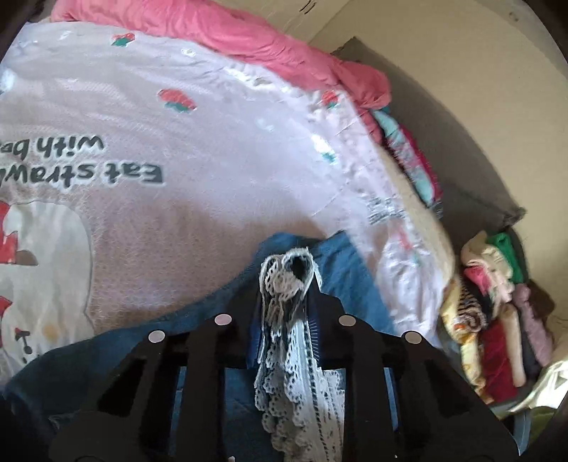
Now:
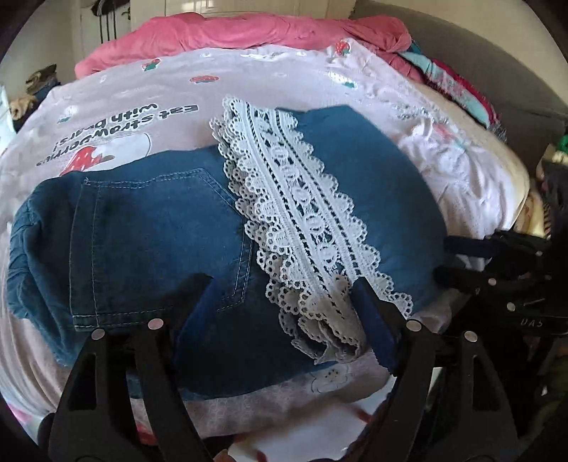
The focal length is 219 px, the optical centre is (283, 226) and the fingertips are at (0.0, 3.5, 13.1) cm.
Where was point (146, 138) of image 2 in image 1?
[80, 227]
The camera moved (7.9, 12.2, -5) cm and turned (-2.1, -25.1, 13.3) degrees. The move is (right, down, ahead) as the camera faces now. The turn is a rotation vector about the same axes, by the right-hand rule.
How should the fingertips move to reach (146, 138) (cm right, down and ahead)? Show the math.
Same point in image 1: (80, 227)
Lens distortion: too large to triangulate
Estimated depth ≈ 19.4 cm
Right of the camera ≈ -15.3 cm
Down from the camera ≈ -9.7 cm
From the fingertips = (right, down, depth) - fingertips = (-15.3, -9.7, 19.4) - (0.0, 3.5, 13.1) = (-15.3, -13.2, 6.3) cm
Between the fingers? no
